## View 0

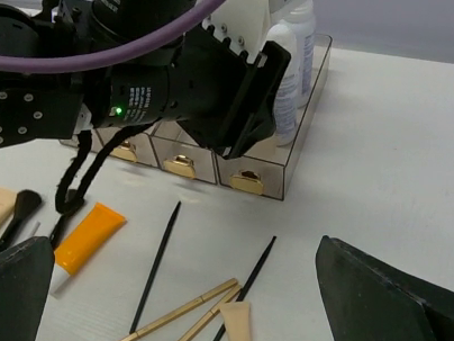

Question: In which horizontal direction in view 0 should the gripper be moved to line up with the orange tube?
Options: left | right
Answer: left

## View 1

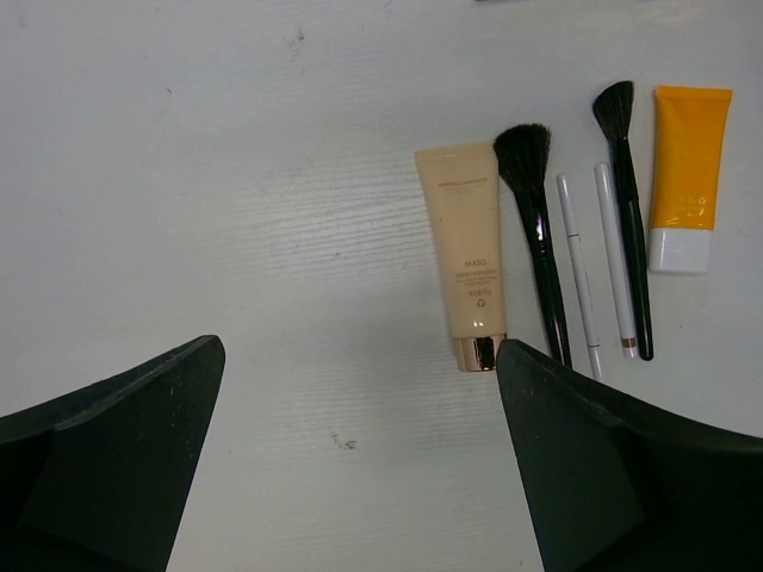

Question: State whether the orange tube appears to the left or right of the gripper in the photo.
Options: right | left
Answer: right

